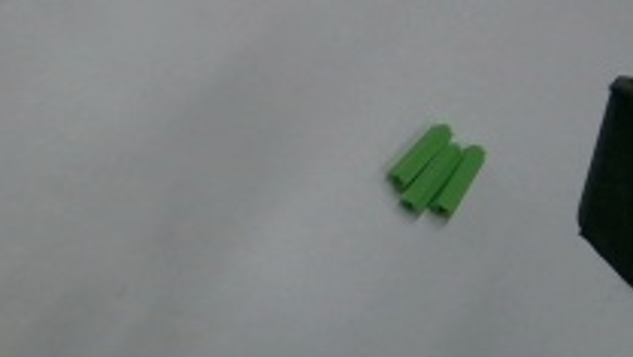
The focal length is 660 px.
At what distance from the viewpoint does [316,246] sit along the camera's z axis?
7.05 inches

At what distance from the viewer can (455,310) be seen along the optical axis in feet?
0.61

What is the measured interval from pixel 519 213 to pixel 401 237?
39 mm

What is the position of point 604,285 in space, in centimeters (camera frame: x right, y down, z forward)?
(8.2, 3.1, 20.4)

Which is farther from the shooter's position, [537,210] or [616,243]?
[537,210]

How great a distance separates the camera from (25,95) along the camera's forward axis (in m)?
0.17

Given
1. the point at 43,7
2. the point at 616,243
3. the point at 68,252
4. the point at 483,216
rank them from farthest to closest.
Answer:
the point at 483,216, the point at 43,7, the point at 68,252, the point at 616,243

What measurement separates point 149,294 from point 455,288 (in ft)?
0.27

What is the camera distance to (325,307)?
174 millimetres

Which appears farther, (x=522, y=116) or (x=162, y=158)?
(x=522, y=116)

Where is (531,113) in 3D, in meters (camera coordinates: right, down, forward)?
(0.067, -0.021, 0.219)

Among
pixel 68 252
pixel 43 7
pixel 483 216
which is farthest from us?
pixel 483 216

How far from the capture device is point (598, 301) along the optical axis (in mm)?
201

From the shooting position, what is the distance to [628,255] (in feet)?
0.30

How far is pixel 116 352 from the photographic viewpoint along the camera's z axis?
6.03 inches

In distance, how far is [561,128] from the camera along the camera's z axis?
22.0 centimetres

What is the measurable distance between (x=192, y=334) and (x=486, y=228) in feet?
0.30

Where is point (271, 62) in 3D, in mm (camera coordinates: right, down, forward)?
(-14, -35, 196)

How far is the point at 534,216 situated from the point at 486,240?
0.75 inches

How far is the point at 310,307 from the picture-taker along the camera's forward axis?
172 mm

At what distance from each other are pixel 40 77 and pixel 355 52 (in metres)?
0.10

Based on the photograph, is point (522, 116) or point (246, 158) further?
point (522, 116)

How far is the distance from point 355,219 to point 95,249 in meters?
0.07
